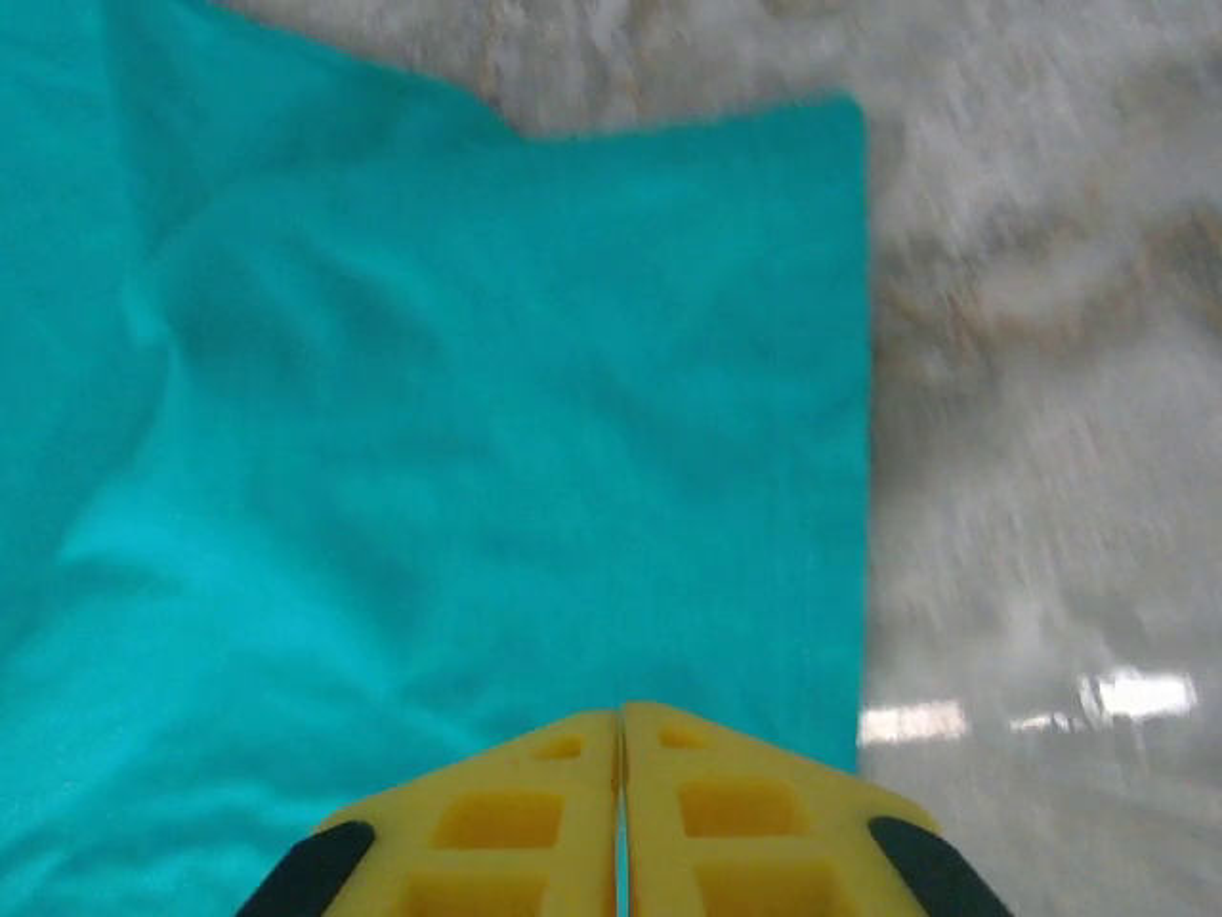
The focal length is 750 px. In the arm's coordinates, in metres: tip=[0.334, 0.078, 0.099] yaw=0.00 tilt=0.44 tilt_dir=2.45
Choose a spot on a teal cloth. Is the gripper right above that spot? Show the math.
Teal cloth: at (430, 434)
Spot straight below the gripper: (741, 558)
Gap right in the image: about -0.078 m
Gap up in the image: about 0.026 m
Image right, in the arm's axes = (cos(yaw), sin(yaw)) = (cos(0.00), sin(0.00)) = (1.000, 0.000)
Image up, in the arm's axes = (-sin(yaw), cos(yaw)) = (0.000, 1.000)
Move = gap right * image right + gap up * image up = -0.078 * (1.000, 0.000) + 0.026 * (0.000, 1.000) = (-0.078, 0.026) m
Goal = tip + move = (0.334, 0.078) + (-0.078, 0.026) = (0.256, 0.104) m
Length of the move = sqrt((-0.078)^2 + 0.026^2) = 0.082 m
Lined up (within 0.02 m)? 0.082 >= 0.02, so no
